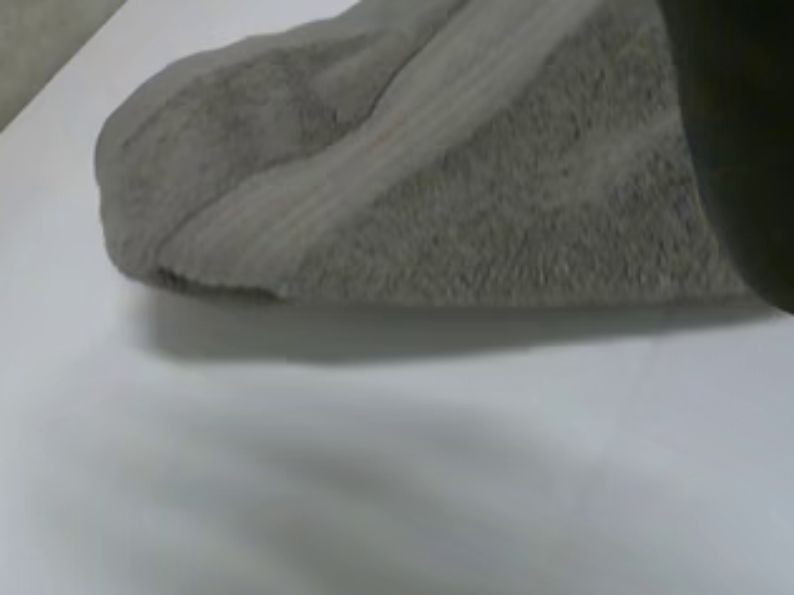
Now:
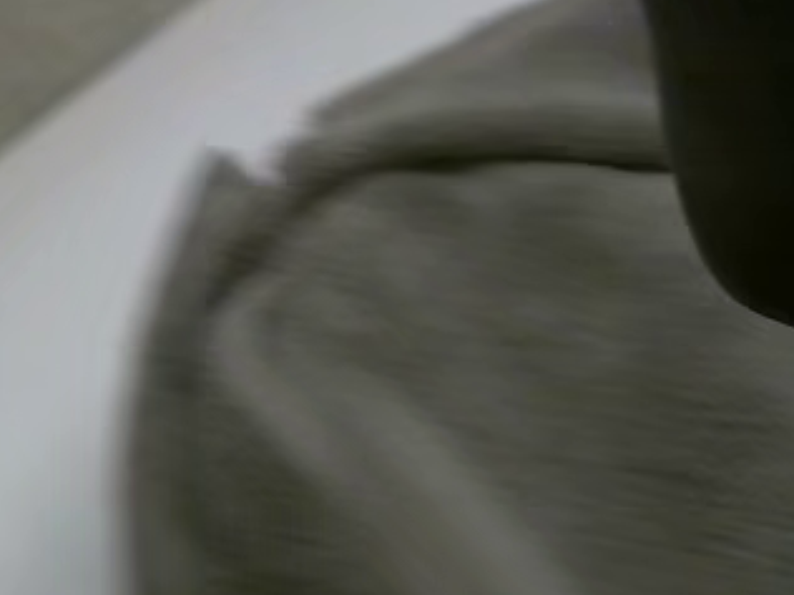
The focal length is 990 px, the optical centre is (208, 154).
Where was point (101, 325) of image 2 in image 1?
[80, 381]
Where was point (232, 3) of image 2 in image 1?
out of view
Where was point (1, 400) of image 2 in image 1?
out of view
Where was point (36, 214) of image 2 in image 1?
out of view
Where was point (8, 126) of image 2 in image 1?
out of view
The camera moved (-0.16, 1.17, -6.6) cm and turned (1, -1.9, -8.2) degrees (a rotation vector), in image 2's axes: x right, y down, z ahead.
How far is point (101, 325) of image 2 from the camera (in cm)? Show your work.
Same point in image 1: (80, 381)
Lens distortion: small
With the camera's turn undone = (80, 381) rotated by (-1, 1.9, 8.2) degrees = (80, 380)
Parallax in y = 380 − 325 = 55 px
Pixels from centre = 380 − 154 = 226 px
Depth = (focal length × move down − pixels from centre × move ahead) ÷ parallax = (990 × 1.17 − 226 × (-6.6)) ÷ 55 = (1158.3 − (-1491.6)) ÷ 55 = 2649.9 ÷ 55 = 48.2 cm
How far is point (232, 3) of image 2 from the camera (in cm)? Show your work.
Same point in image 1: out of view, so can't triangulate
Estimated depth ≈ 81.5 cm
